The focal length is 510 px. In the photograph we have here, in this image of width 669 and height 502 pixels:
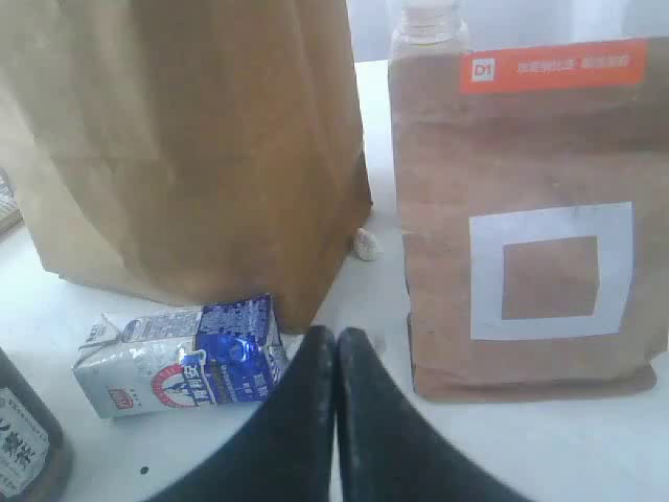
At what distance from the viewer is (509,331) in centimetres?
24.7

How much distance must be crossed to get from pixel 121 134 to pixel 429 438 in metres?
0.215

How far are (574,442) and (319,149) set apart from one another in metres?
0.211

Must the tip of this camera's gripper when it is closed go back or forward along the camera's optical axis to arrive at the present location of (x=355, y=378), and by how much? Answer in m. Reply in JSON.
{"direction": "back", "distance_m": 0.028}

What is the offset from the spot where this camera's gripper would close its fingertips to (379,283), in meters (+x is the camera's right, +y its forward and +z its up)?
(0.033, 0.238, -0.006)

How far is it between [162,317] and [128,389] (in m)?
0.041

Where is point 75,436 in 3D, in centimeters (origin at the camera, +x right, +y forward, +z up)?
(-14.4, 29.1, -11.6)

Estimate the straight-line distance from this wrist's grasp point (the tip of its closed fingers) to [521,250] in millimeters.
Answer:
128

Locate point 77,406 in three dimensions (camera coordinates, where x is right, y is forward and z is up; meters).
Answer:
(-0.151, 0.308, -0.105)

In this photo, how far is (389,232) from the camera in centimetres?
40.3

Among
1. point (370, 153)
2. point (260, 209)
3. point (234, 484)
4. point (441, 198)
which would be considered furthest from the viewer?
point (370, 153)

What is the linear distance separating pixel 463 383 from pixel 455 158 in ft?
0.436

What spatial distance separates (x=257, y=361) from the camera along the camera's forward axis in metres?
0.256

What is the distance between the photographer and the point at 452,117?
199mm

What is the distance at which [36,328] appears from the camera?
14.47 inches

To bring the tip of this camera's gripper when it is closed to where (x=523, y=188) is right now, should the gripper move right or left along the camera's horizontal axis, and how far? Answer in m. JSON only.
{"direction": "right", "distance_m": 0.077}

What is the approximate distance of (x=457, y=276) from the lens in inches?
9.08

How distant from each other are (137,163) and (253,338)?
0.103 m

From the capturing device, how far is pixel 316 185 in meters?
0.326

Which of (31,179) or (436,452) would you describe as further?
(31,179)

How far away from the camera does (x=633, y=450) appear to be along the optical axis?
0.246 metres

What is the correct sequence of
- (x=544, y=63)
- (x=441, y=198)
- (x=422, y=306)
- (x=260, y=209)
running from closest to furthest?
(x=544, y=63)
(x=441, y=198)
(x=422, y=306)
(x=260, y=209)

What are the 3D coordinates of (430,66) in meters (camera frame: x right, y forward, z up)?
(0.036, 0.192, 0.060)

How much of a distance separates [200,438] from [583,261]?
0.212 metres

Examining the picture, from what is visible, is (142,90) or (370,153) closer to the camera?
(142,90)

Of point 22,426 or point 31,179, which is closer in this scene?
point 22,426

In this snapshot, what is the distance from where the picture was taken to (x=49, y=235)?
364mm
